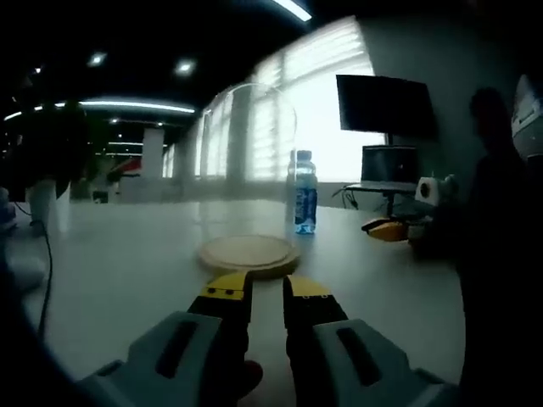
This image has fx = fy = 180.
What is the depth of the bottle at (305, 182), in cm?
46.8
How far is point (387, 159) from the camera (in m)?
0.940
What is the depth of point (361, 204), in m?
1.267
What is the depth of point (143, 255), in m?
0.258
